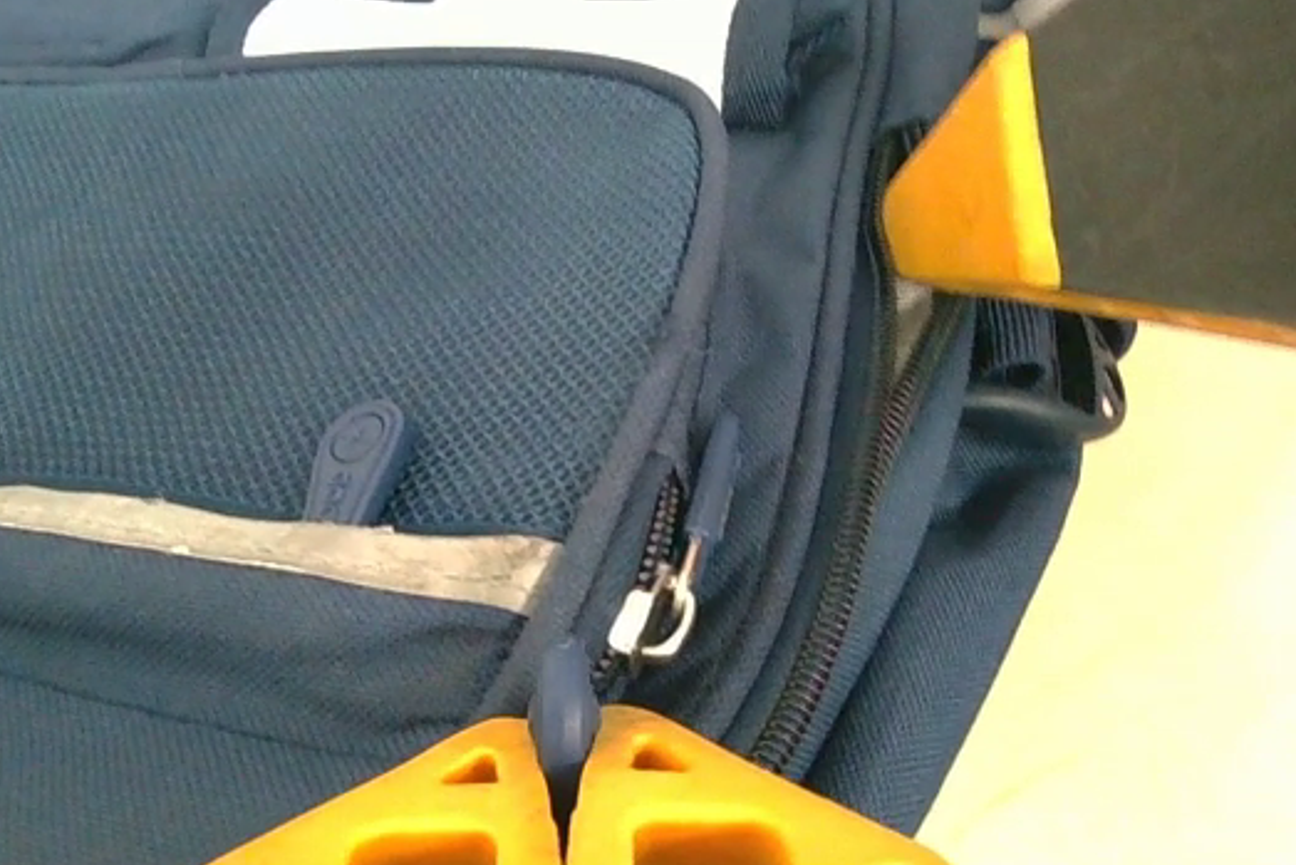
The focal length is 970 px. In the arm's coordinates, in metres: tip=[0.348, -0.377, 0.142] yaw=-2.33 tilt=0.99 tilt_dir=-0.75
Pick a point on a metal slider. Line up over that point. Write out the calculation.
Metal slider: pixel (655, 620)
Where the gripper would land: (573, 776)
Gap right in the picture ≈ 0.011 m
Gap up in the picture ≈ 0.024 m
Picture right, in the arm's axes = (cos(yaw), sin(yaw)) = (cos(-2.33), sin(-2.33)) = (-0.688, -0.725)
Picture up, in the arm's axes = (-sin(yaw), cos(yaw)) = (0.725, -0.688)
Move = gap right × picture right + gap up × picture up = 0.011 × (-0.688, -0.725) + 0.024 × (0.725, -0.688) = (0.010, -0.024) m
Target = tip + move = (0.348, -0.377) + (0.010, -0.024) = (0.358, -0.401) m
Distance to move = √(0.010² + (-0.024)²) = 0.026 m
Lined up to begin with (within 0.02 m)? 0.026 ≥ 0.02, so no
